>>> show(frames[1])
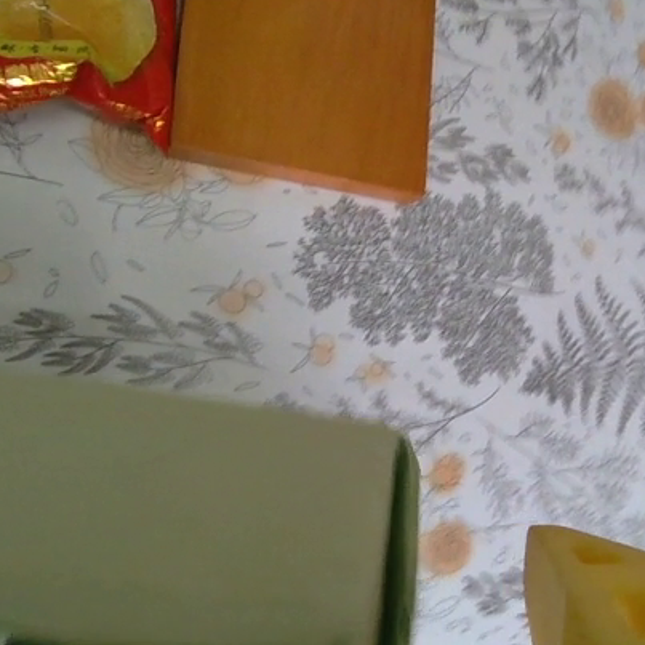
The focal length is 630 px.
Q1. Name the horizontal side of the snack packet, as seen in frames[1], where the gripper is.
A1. right

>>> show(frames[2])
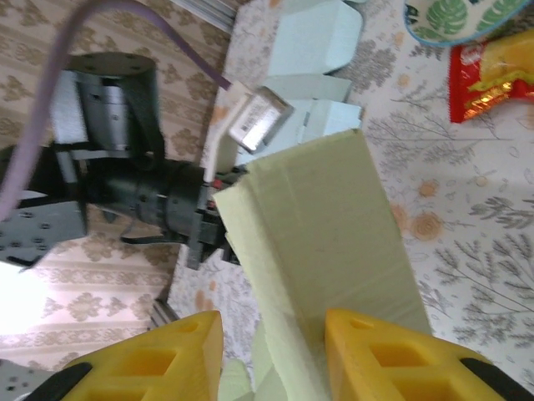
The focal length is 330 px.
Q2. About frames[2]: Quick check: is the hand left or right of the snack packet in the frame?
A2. left

